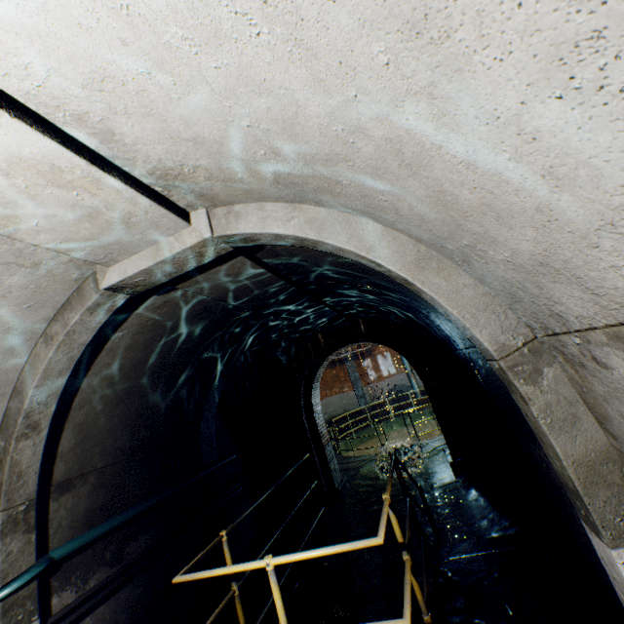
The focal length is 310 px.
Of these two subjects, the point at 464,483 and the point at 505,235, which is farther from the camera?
the point at 464,483

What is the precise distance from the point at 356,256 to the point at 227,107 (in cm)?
113

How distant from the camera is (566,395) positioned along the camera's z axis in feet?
5.07

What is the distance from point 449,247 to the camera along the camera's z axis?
1609 millimetres

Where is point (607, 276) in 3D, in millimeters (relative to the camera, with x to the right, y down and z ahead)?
(829, -100, 874)

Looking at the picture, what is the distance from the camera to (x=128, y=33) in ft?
3.43

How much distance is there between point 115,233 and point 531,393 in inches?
107

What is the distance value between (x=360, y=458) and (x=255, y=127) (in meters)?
13.0

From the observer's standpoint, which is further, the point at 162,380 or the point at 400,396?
the point at 400,396

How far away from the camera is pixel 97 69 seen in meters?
1.21

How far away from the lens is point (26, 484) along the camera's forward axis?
9.00ft

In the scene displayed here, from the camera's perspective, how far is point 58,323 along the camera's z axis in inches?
105

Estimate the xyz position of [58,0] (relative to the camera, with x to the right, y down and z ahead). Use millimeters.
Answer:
(-783, -964, 965)

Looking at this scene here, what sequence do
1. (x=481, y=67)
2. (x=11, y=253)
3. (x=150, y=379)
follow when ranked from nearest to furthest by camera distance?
(x=481, y=67) → (x=11, y=253) → (x=150, y=379)

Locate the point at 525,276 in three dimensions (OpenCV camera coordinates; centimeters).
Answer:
(86, -14, 127)

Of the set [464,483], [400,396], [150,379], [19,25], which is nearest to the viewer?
[19,25]

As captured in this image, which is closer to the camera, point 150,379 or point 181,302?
point 181,302

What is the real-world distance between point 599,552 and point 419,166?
6.88 ft

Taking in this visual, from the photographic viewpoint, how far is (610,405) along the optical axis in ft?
4.24

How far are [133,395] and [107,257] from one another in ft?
7.48

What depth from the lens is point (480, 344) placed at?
5.81ft

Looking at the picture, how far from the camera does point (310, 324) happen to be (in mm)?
7211

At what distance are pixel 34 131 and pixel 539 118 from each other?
73.5 inches
